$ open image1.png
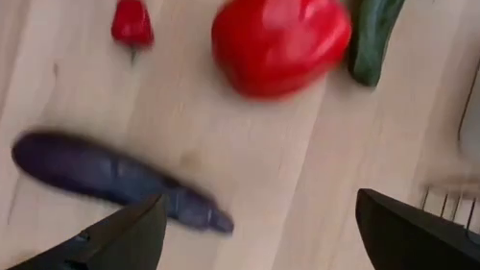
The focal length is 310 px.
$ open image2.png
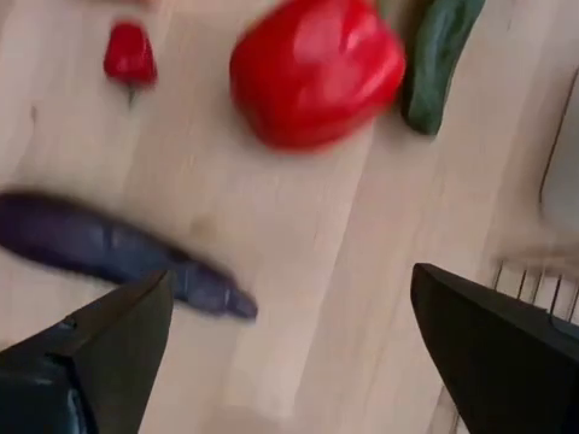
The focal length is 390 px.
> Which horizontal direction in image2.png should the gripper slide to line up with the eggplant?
Left.
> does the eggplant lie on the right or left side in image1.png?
Left.
